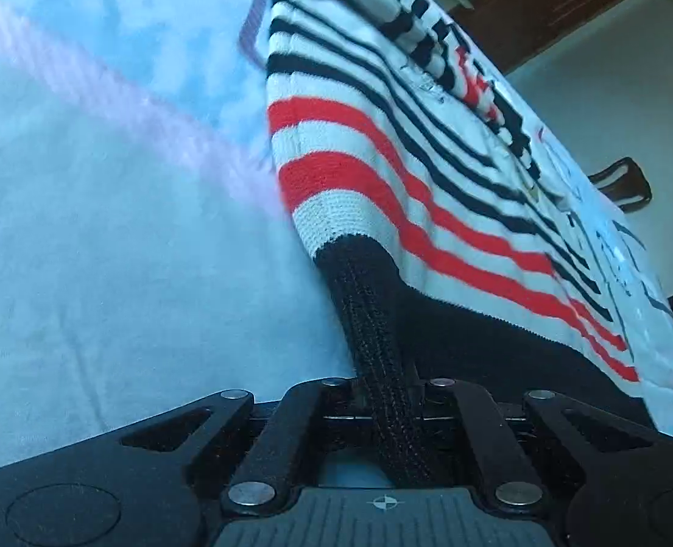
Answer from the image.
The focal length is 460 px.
Say the depth of the point at (x=466, y=21).
3055 millimeters.
what is distance of the striped knit sweater at pixel (x=385, y=148) to the camera
182 millimeters.
How far does the point at (x=670, y=10) lie from the point of view of this shot?
2422 millimeters.
How far is the point at (x=472, y=415) from where the picture was taken?
85 millimeters.
The point at (x=106, y=5) from the point at (x=466, y=21), distance?
3633 millimeters.
What's the distance to the point at (x=416, y=443) from the camera position?
95 millimeters.
Estimate the distance that separates the point at (x=416, y=443) and the striped knit sweater at pixel (x=385, y=148).
124 millimeters.
